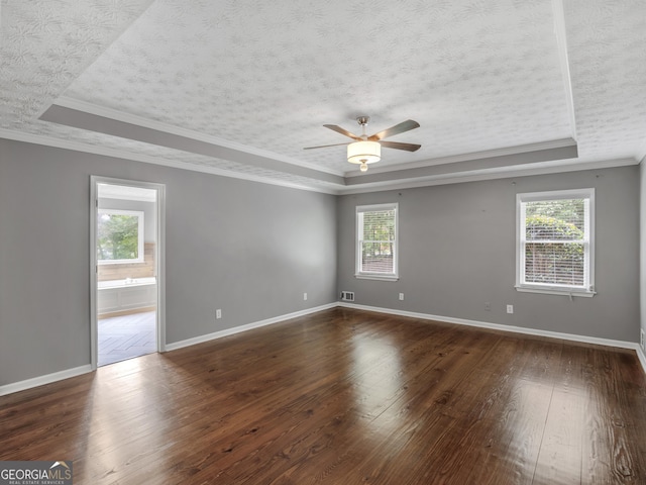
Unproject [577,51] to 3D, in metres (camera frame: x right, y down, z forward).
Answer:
(1.38, -1.03, 1.82)

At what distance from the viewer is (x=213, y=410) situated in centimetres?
285

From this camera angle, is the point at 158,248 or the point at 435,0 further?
the point at 158,248

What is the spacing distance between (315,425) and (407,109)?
2913 mm

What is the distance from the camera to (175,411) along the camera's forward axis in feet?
9.29

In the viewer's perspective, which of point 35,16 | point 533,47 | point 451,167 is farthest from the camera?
point 451,167

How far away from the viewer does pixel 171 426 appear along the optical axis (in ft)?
8.52

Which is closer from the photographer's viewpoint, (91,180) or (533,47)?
(533,47)

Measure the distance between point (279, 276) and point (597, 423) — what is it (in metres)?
4.51

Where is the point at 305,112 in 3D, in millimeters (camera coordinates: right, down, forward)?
(-176, -1293, 3367)

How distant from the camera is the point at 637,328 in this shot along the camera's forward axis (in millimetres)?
4387

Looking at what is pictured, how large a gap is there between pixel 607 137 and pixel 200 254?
497 cm

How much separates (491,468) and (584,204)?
417 centimetres

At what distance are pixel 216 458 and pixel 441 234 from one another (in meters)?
4.90

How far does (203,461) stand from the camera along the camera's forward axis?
7.18 feet

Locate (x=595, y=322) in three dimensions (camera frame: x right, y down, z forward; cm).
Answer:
(374, 110, 465)

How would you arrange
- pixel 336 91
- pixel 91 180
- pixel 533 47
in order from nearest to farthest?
1. pixel 533 47
2. pixel 336 91
3. pixel 91 180

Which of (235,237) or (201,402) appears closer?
(201,402)

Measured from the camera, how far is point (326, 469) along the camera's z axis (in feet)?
6.94

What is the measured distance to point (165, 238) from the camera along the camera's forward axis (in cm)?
439

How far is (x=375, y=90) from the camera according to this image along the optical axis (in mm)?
2844

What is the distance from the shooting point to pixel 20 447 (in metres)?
2.32

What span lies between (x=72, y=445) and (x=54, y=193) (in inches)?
96.0
